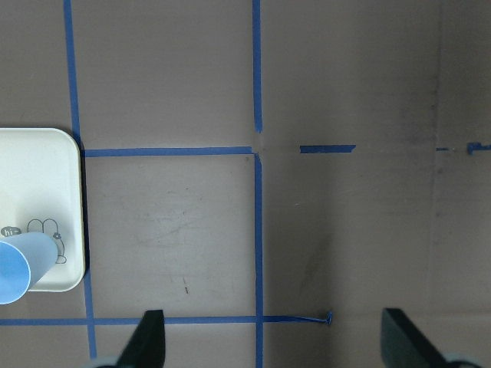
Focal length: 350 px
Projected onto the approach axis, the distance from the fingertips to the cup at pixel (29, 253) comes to 0.258 m.
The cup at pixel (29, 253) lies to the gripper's left.
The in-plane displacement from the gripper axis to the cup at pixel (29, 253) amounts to 0.272 m left and 0.051 m down.
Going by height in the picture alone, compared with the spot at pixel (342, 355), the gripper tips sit higher.
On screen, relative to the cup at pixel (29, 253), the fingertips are lower.
